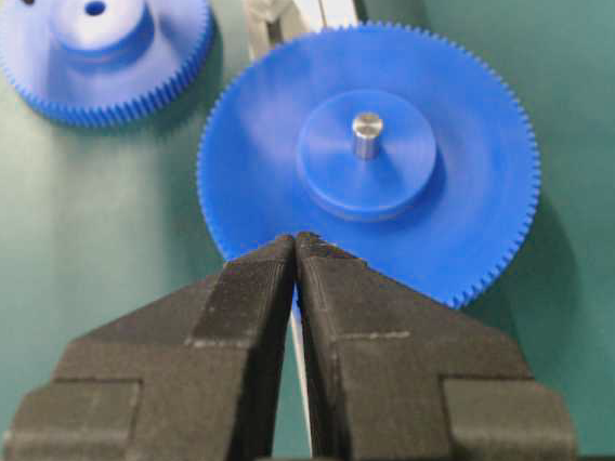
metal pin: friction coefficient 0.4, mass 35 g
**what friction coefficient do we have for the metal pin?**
The metal pin's friction coefficient is given as 0.4.

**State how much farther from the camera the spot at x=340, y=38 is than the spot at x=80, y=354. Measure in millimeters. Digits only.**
259

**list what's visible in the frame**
Two blue gears, a metal pin, a light-coloured bar, dark gripper fingers and a green surface.

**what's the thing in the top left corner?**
It's a blue toothed gear with a raised hub and a hole in the middle.

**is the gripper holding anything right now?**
It doesn't appear to be holding anything; the fingertips are together in front of a blue part.

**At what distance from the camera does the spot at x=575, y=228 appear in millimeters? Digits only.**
352

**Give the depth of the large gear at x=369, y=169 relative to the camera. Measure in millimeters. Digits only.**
301

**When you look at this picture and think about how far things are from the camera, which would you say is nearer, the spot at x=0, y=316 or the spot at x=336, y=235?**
spot at x=336, y=235

